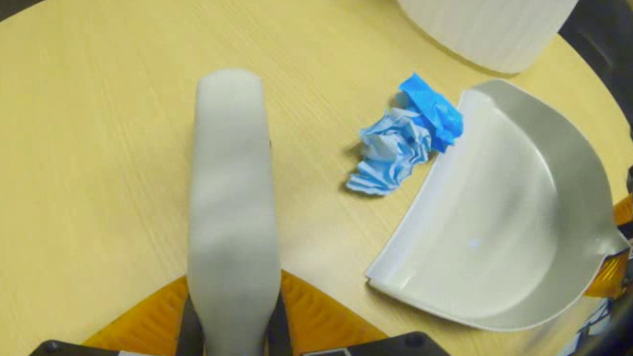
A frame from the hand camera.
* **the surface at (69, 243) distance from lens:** 14.6 centimeters.
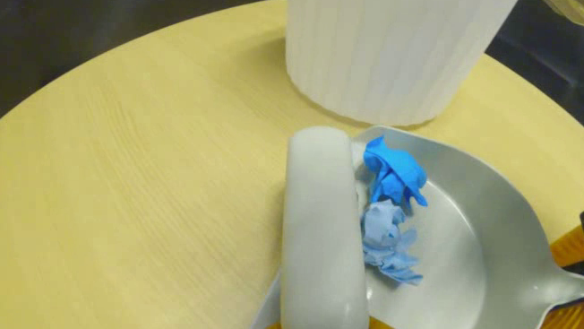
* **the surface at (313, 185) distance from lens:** 13.4 centimeters.
